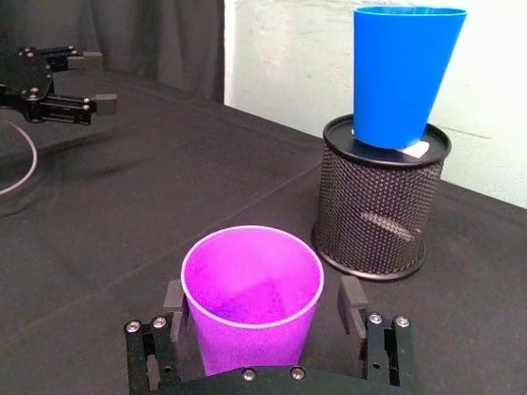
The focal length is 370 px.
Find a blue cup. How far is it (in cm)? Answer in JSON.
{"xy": [404, 43], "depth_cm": 20.2}
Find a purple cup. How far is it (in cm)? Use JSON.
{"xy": [252, 277], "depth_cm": 18.7}
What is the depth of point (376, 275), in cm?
26.9
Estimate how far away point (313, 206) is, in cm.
36.0
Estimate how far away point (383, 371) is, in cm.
11.9
